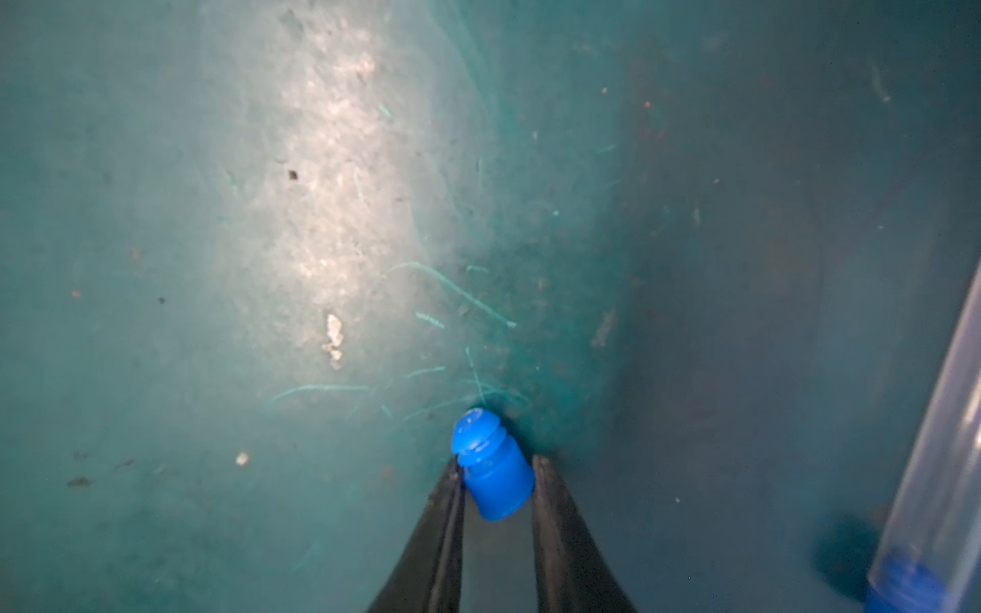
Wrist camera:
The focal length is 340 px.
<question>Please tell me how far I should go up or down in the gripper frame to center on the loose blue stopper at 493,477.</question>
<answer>up: 1.0 centimetres</answer>
